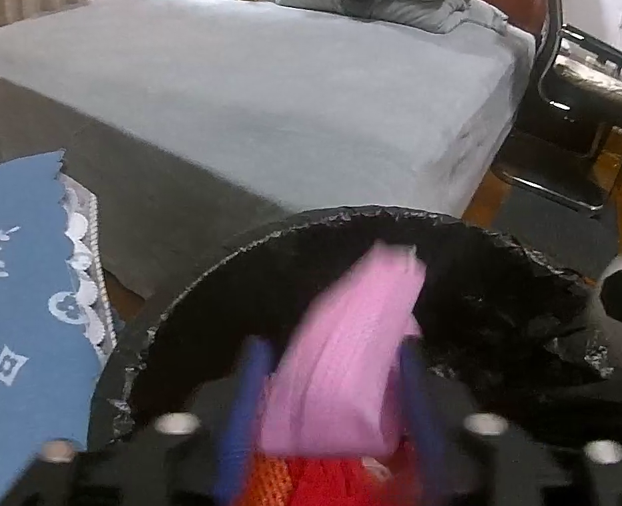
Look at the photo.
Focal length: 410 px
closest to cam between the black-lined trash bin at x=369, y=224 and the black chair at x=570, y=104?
black-lined trash bin
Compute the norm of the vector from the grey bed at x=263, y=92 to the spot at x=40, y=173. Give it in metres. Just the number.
0.378
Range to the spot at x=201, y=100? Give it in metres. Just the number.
0.584
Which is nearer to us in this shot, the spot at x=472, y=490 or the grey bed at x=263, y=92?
spot at x=472, y=490
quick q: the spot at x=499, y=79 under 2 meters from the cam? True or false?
True.
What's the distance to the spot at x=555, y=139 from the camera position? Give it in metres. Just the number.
1.636
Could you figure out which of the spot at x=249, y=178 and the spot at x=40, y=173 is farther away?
spot at x=249, y=178
